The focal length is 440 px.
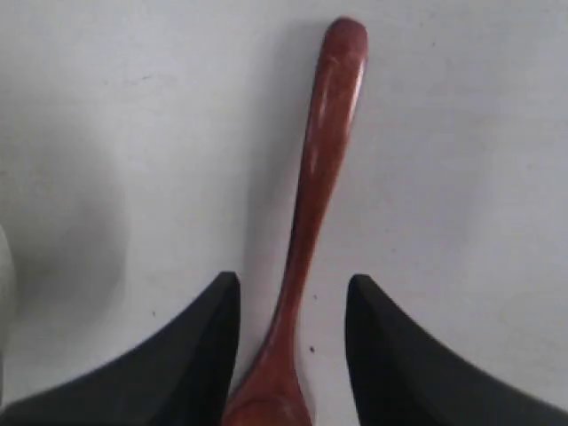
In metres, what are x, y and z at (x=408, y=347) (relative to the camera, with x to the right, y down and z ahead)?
(0.023, 0.028, 0.080)

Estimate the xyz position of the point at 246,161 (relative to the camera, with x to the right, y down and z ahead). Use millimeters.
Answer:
(-13, -12, 151)

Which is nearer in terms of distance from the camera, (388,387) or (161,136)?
(388,387)

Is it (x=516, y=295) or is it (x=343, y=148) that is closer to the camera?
(x=343, y=148)

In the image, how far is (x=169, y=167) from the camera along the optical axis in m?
0.150

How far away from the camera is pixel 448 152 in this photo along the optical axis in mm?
155

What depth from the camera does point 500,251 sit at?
0.164 meters

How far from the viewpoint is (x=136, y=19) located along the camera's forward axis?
14.0 cm

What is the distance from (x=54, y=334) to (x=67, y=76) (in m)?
0.092

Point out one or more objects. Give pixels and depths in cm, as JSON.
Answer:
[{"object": "wooden spoon", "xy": [324, 151], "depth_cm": 14.3}, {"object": "table", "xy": [461, 133], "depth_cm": 15.3}]

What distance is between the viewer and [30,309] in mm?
159

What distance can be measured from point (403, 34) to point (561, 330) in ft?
0.425

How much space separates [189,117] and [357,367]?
0.306ft

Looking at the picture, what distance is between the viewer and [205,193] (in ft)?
0.501

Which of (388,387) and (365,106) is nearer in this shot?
(388,387)

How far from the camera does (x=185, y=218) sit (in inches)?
6.08

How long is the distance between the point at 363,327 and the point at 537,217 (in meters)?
0.100

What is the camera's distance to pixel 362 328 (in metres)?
0.099
